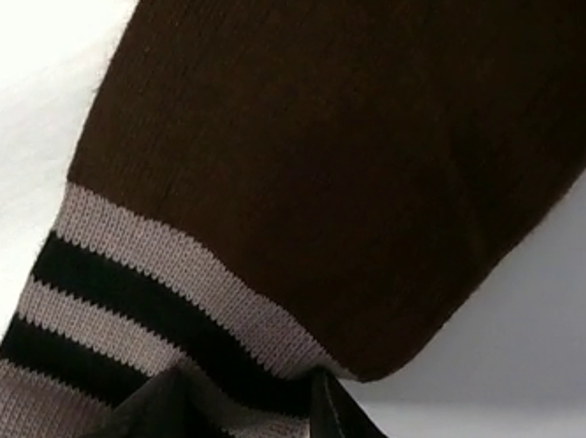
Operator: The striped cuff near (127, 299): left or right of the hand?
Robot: Left, that's it.
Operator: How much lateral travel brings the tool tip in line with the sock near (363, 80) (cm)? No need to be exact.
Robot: 2 centimetres right to line up with the sock near (363, 80).
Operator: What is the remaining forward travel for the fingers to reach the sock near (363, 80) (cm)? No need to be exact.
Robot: 3 centimetres from the fingertips.
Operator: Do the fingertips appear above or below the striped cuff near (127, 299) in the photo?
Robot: In the photo, the fingertips are below the striped cuff near (127, 299).
